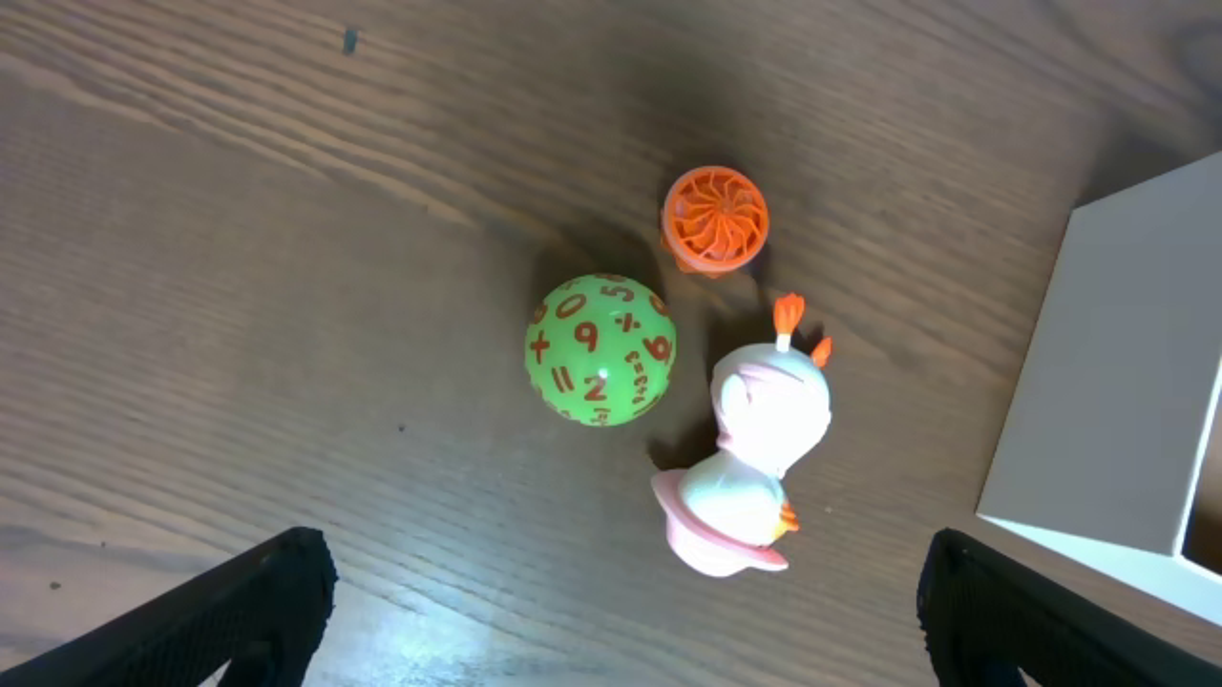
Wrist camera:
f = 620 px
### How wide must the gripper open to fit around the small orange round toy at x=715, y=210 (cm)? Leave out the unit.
5.2

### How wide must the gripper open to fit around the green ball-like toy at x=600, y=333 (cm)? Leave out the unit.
6.1

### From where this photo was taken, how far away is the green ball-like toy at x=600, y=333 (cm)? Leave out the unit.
24.2

